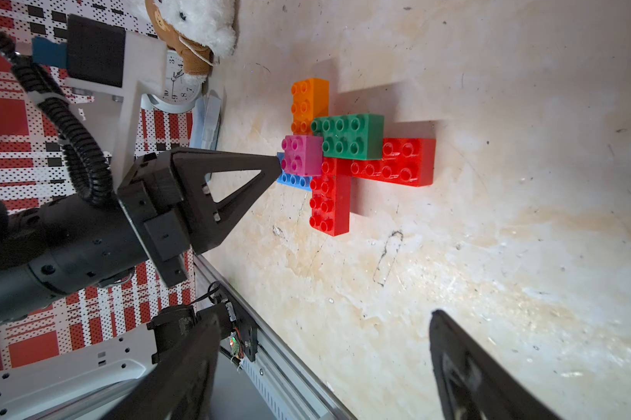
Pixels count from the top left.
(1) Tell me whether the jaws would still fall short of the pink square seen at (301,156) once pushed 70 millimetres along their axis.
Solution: yep
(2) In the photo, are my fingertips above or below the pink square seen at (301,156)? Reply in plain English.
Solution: In the photo, the fingertips are below the pink square seen at (301,156).
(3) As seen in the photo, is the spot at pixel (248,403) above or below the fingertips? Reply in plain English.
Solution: In the photo, the spot at pixel (248,403) is below the fingertips.
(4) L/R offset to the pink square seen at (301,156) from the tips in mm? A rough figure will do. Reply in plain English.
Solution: From here, 17 millimetres left.
